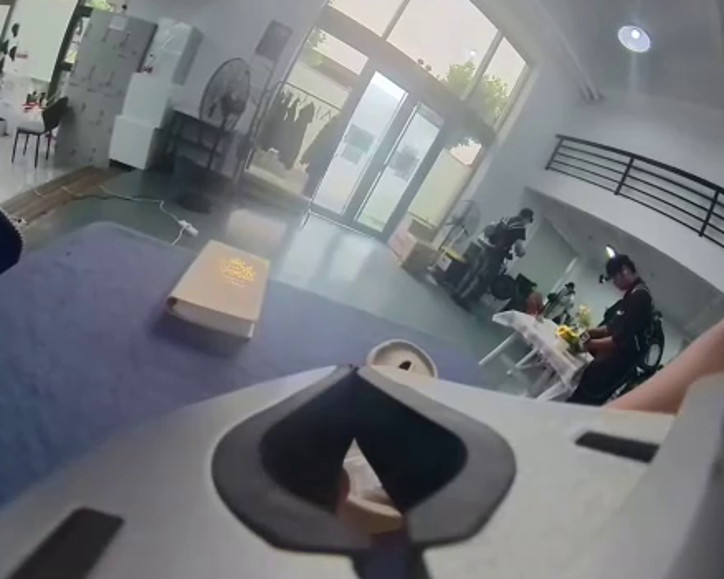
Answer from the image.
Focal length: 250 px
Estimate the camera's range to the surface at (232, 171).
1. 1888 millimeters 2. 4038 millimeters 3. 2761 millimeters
3.

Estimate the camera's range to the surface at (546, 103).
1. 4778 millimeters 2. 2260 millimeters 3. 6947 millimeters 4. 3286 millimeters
4.

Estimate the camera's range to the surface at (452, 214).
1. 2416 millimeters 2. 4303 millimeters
2.

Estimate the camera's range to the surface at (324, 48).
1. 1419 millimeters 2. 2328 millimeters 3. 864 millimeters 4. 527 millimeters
2.

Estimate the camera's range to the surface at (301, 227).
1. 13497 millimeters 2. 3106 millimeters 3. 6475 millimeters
2.

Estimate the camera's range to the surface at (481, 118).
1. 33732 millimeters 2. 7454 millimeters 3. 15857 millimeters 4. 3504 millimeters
4.

